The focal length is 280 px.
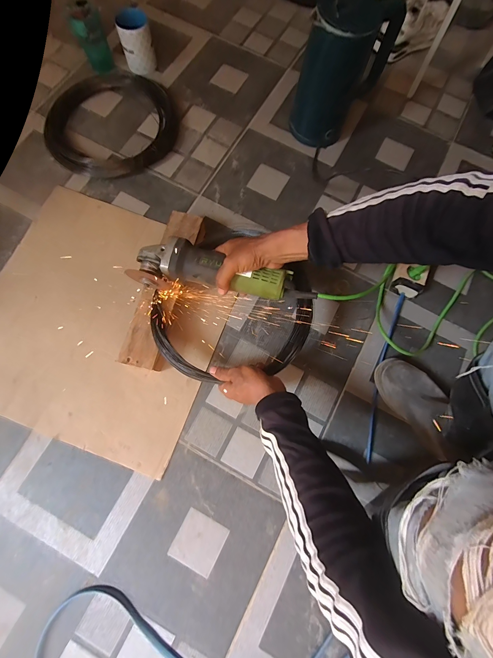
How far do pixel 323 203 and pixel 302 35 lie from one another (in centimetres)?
61.2

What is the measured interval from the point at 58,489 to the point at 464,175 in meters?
0.777

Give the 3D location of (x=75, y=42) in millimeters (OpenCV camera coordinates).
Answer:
(-479, -804, 774)

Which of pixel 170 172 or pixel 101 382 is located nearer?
pixel 101 382

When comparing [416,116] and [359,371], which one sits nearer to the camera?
[359,371]

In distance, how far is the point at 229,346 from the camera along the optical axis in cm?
58.7

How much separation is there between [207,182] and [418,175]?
57.5cm

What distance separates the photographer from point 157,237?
0.632m

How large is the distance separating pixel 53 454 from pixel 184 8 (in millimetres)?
1391

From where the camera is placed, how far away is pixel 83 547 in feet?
1.642

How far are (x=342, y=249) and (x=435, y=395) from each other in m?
0.390

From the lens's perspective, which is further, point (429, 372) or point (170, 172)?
point (170, 172)

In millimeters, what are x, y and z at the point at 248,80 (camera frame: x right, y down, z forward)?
(7, -721, 802)

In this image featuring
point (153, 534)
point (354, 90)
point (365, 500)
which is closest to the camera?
point (365, 500)

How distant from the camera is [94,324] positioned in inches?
23.06

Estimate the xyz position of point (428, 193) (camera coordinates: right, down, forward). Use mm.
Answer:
(196, -146, 297)

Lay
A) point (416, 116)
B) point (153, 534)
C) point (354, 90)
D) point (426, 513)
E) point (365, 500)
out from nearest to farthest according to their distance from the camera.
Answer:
point (426, 513) → point (365, 500) → point (153, 534) → point (354, 90) → point (416, 116)

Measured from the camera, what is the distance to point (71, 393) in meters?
0.560

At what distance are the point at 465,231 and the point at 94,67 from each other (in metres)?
1.059

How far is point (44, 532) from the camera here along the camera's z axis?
1.654 ft

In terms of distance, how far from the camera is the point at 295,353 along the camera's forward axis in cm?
49.8

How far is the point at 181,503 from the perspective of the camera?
520 mm

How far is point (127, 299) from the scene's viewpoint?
22.97 inches
